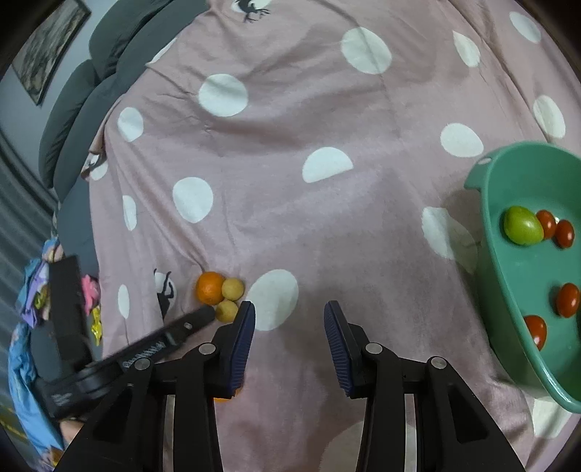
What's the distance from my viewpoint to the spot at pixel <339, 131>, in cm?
about 26.8 cm

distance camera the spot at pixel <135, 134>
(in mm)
about 277 mm

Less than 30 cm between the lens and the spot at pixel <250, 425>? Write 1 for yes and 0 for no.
1

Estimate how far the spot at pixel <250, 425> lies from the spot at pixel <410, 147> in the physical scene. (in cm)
about 36.6 cm

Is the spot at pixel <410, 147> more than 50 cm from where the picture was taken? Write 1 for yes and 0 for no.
0

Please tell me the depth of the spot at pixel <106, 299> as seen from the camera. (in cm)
about 38.1 cm

